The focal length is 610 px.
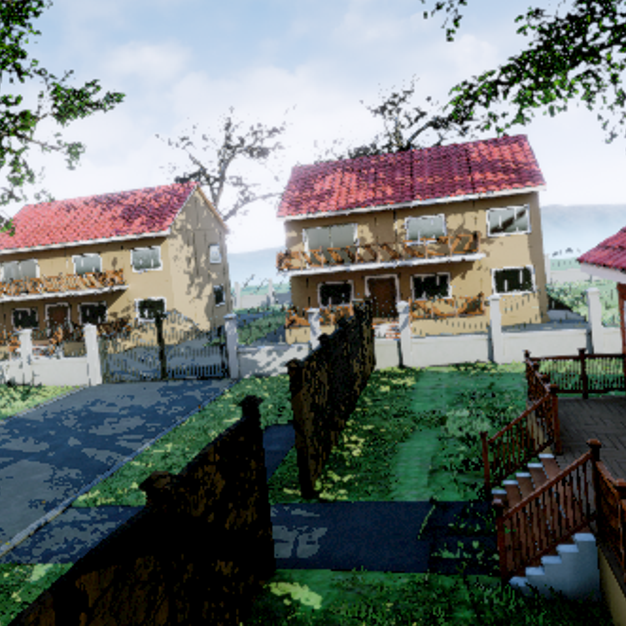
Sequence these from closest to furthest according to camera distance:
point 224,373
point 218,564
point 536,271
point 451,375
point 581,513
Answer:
point 218,564 < point 581,513 < point 451,375 < point 224,373 < point 536,271

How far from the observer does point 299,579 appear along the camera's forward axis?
885 cm

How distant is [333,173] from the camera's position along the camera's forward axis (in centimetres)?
3575

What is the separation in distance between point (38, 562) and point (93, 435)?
771 cm

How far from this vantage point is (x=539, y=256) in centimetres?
3093

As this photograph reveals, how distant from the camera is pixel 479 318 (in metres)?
29.9

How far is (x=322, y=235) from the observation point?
3931 cm

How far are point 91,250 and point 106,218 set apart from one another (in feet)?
8.02

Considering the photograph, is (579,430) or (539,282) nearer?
(579,430)

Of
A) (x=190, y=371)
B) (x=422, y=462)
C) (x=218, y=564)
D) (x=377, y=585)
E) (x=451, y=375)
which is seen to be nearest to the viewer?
(x=218, y=564)

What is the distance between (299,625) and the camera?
779 cm

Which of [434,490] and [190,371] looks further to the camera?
[190,371]

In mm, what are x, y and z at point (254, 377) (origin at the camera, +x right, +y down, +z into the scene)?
(-2361, 2403, 23425)

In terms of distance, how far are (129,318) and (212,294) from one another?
7.02 m

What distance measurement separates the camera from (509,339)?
71.9 feet

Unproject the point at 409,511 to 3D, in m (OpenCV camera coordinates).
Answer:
(1.57, 3.31, 10.65)

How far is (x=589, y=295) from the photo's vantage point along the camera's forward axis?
21.1 meters

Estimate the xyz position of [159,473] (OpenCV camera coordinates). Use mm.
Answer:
(-1514, 1544, 5890)

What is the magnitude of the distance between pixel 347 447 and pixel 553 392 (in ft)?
17.3

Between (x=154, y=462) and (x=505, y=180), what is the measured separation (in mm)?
23525

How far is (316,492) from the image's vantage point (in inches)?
468

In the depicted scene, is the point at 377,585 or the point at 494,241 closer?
the point at 377,585

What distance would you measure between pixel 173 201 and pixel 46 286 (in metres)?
9.17
